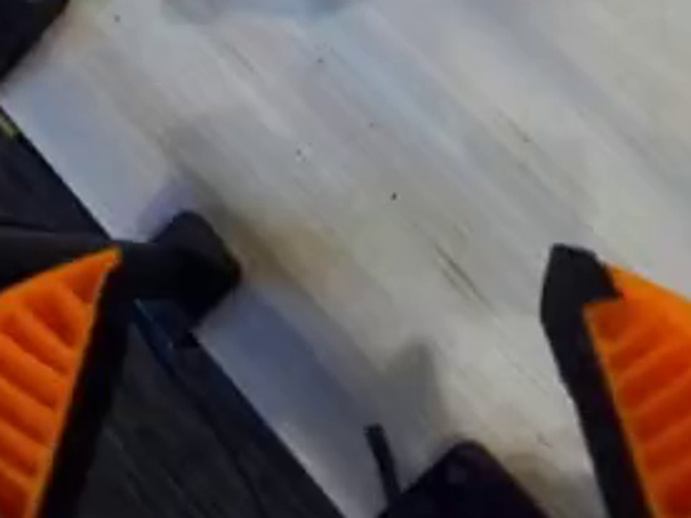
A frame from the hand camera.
> Which has the larger distance to the camera, pixel (41, 111) or pixel (484, 8)?
pixel (41, 111)
> For the log: distance between pixel (484, 8) and pixel (339, 284)?
approximately 5.5 inches
> Calculate the distance from pixel (266, 141) to pixel (41, 111).
approximately 5.0 inches
> Tell me how far into the scene pixel (284, 218) sits, measured from the camera.
approximately 17.0 inches
